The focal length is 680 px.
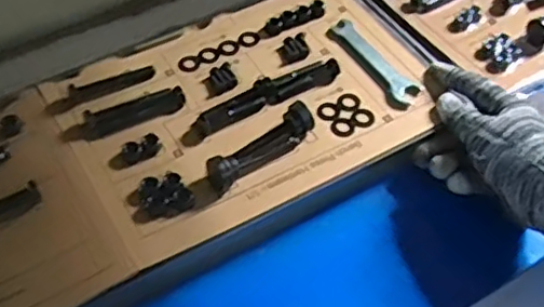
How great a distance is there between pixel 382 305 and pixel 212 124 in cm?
20.1

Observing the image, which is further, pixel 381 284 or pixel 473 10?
pixel 473 10

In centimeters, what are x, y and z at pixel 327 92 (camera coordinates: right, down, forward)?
(4.9, -5.4, 59.6)

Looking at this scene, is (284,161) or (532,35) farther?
(532,35)

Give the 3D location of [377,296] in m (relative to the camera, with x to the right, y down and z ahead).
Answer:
(0.079, 0.107, 0.510)

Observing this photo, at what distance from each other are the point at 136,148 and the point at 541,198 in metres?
0.31

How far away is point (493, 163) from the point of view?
507mm

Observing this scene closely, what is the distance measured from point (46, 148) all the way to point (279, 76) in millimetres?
209

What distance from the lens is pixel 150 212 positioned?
0.51 metres

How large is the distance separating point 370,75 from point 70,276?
310mm

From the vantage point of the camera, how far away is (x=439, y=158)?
1.798ft

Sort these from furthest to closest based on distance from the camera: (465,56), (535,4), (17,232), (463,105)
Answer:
(535,4)
(465,56)
(463,105)
(17,232)

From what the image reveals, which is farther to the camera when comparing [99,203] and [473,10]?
[473,10]

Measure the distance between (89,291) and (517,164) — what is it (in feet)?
1.05

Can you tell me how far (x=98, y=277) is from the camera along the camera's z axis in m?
0.48

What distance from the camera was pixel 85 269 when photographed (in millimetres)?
481

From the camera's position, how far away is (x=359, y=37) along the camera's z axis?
635mm

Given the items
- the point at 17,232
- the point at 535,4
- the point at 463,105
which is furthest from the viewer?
the point at 535,4

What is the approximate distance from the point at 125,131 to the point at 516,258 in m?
0.34

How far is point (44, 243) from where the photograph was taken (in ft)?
1.63

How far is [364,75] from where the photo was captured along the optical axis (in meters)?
0.61

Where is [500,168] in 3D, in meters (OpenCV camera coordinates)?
(0.170, 0.011, 0.506)

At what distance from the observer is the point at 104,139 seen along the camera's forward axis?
1.826 ft
